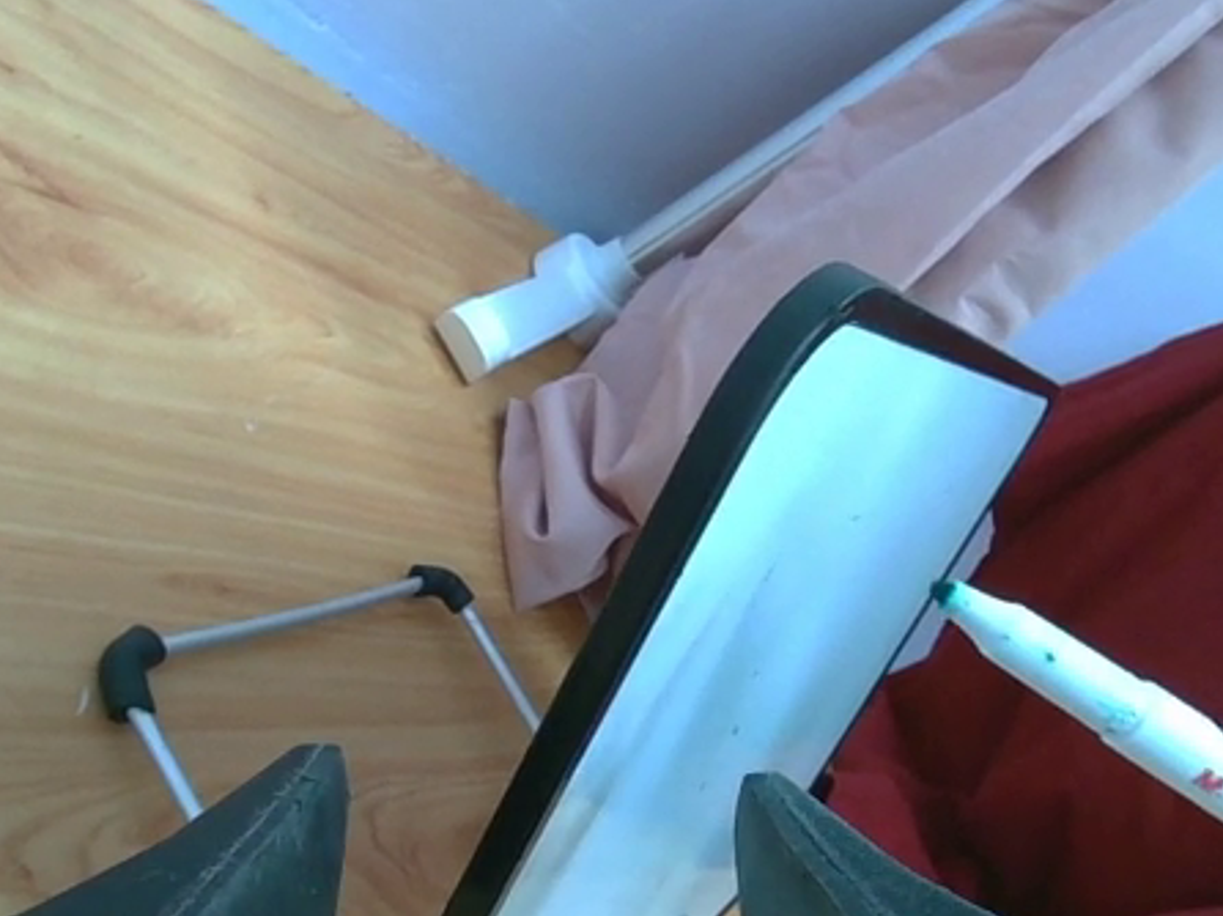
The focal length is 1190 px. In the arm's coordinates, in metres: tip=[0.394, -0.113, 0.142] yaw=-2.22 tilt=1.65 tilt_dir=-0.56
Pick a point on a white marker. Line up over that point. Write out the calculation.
White marker: at (1147, 722)
Where the gripper would land: (536, 784)
Error right in the picture ≈ 0.046 m
Error up in the picture ≈ 0.007 m
Picture right, in the arm's axes = (cos(yaw), sin(yaw)) = (cos(-2.22), sin(-2.22)) = (-0.605, -0.797)
Picture up, in the arm's axes = (-sin(yaw), cos(yaw)) = (0.797, -0.605)
Move = error right · picture right + error up · picture up = 0.046 · (-0.605, -0.797) + 0.007 · (0.797, -0.605) = (-0.022, -0.041) m
New position = tip + move = (0.394, -0.113) + (-0.022, -0.041) = (0.372, -0.154) m
Distance to move = √((-0.022)² + (-0.041)²) = 0.047 m
Lined up already (within 0.02 m)? 0.047 ≥ 0.02, so no
